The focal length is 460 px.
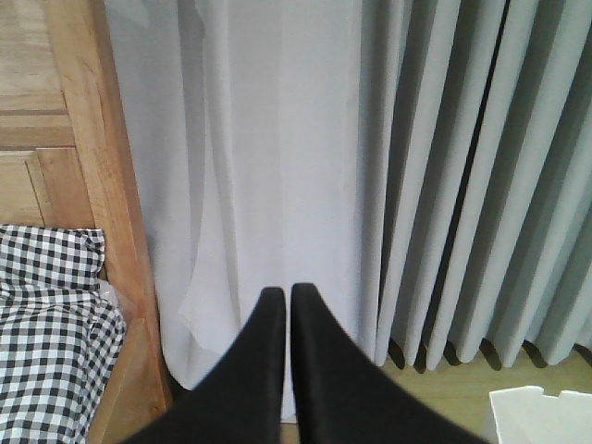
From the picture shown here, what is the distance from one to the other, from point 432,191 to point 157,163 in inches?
23.61

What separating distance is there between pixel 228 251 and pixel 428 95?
485 mm

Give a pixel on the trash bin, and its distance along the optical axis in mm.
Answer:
(541, 416), 687 mm

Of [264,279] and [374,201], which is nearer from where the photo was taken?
[264,279]

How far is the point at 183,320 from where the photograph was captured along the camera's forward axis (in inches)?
37.25

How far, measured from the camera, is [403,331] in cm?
124.9

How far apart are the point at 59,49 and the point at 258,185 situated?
376 millimetres

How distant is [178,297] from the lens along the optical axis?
3.073 feet

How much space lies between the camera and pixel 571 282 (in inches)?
45.79

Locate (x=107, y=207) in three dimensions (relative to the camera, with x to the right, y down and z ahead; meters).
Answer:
(-0.298, 0.008, 0.762)

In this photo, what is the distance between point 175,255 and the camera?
91.2cm

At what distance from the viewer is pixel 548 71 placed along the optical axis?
2.881ft

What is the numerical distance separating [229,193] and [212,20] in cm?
28.2

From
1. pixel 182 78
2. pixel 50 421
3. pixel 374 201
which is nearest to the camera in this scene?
pixel 50 421

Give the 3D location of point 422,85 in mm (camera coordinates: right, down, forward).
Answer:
(254, -221, 869)

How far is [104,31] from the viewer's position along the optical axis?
0.661 metres

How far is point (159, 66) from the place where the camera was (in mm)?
801

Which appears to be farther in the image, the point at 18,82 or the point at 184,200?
the point at 184,200
